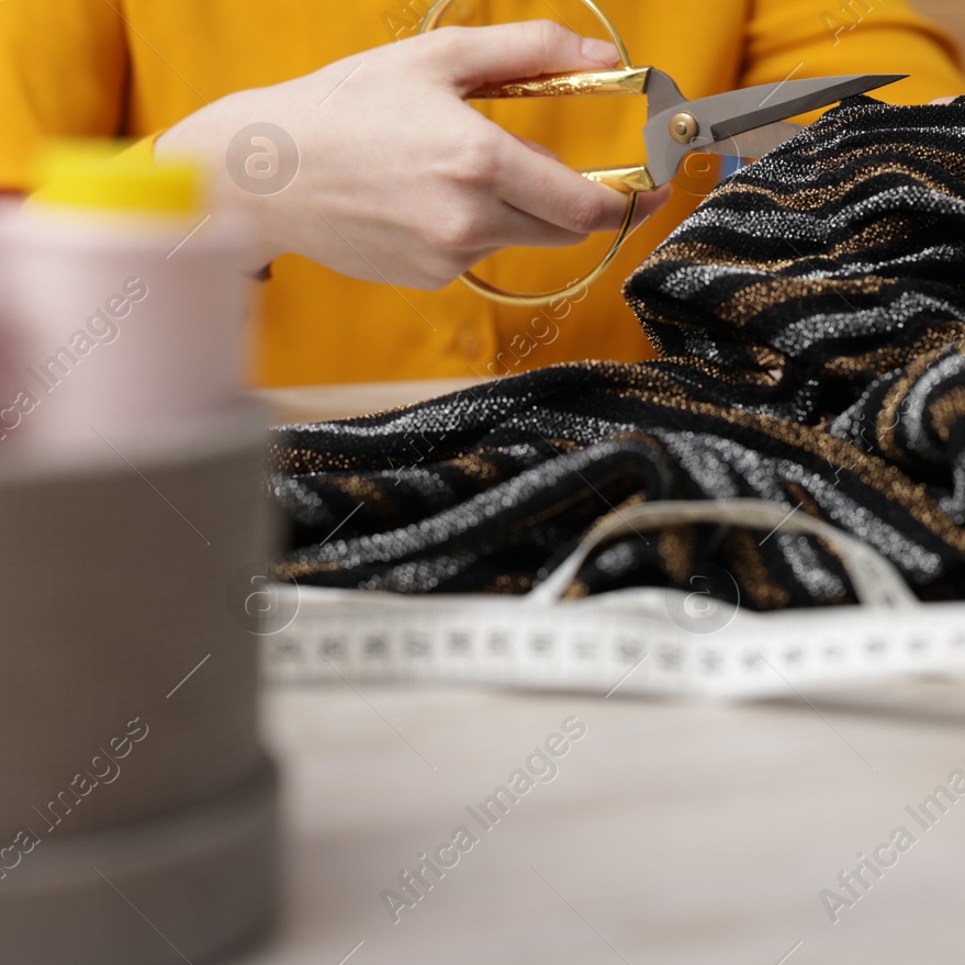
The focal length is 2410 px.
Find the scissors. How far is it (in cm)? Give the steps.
Location: (664, 122)
Edges: (471, 98), (904, 77)
Size in pixels = √((904 - 471)² + (98 - 77)²) = 434 px
Actual size ≈ 14.4 cm
Depth = focal length · actual size / size in pixels = 2410 · 14.4 / 434 = 80.0 cm
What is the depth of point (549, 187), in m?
0.812
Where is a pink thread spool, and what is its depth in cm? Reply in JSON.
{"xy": [101, 306], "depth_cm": 49.2}
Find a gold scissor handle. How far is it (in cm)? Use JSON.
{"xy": [550, 91], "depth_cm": 81.7}
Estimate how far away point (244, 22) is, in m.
1.078
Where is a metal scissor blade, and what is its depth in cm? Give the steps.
Location: (743, 118)
Edges: (649, 148), (905, 75)
Size in pixels = √((905 - 649)² + (148 - 75)²) = 266 px
Actual size ≈ 8.9 cm
Depth = focal length · actual size / size in pixels = 2410 · 8.9 / 266 = 80.6 cm
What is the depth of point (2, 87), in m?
1.012
